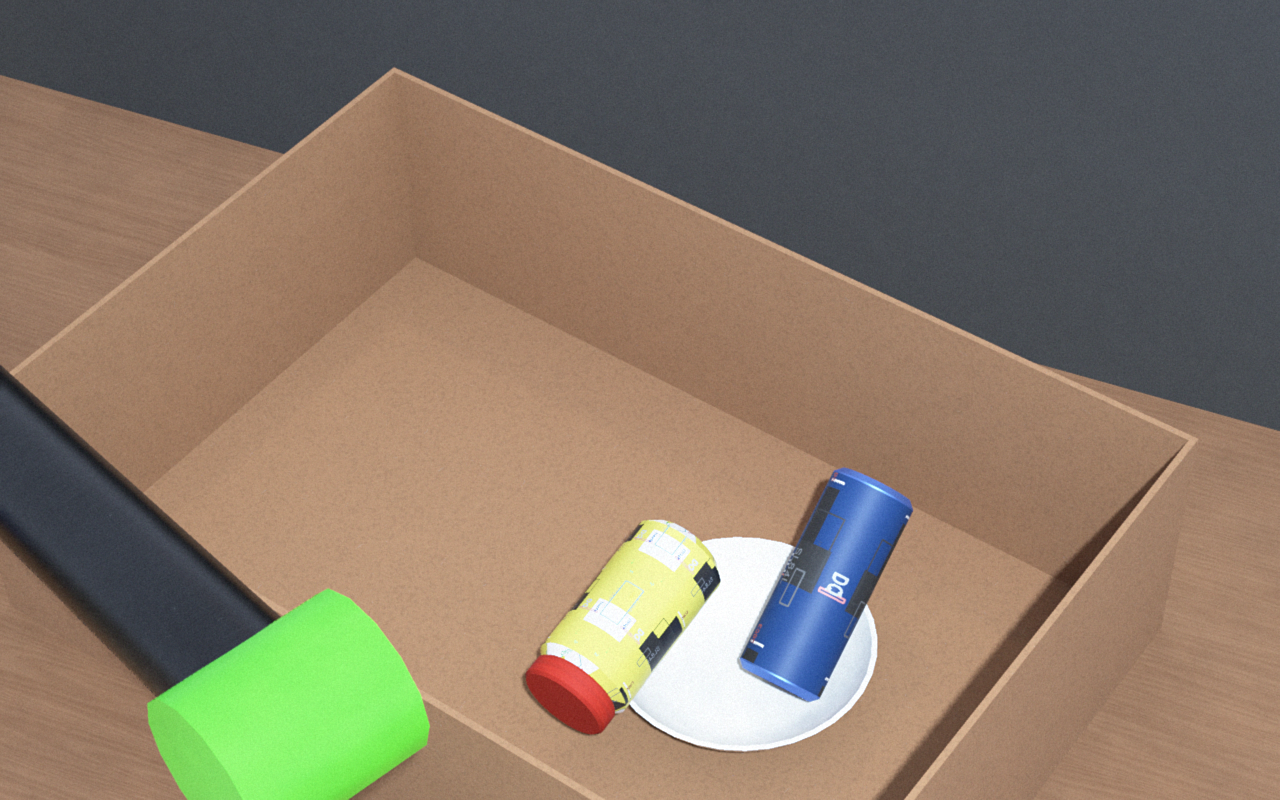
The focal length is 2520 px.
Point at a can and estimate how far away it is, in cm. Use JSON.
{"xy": [827, 583], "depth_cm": 148.2}
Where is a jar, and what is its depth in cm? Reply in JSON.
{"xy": [623, 625], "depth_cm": 144.4}
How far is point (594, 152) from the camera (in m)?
2.14
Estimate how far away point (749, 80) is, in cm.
201.0
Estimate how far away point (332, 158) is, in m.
1.67
